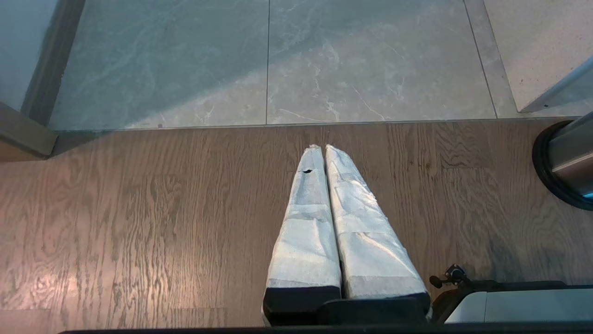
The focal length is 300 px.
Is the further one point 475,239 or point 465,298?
point 475,239

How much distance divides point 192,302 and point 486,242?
0.67 meters

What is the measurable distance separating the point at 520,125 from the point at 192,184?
0.85 meters

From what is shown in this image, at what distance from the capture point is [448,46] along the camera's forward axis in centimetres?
87.2

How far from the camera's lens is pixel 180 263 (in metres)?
0.68

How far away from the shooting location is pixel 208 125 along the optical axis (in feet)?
2.62

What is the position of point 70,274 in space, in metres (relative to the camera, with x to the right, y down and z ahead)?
(-0.504, 0.230, 0.675)

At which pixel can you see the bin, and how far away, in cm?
[569,157], 66.5 cm

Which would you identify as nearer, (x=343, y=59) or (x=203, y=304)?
(x=203, y=304)

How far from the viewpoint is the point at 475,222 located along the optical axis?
0.69 metres

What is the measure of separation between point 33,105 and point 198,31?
0.48 m

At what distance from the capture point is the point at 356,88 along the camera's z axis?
2.724ft

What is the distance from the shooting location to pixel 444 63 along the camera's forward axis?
851 millimetres

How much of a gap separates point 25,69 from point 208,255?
664mm

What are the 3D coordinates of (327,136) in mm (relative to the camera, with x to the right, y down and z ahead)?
(85, -93, 781)

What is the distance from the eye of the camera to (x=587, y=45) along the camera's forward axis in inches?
23.28

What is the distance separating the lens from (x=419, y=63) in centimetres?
85.4

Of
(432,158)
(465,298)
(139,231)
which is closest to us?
(465,298)
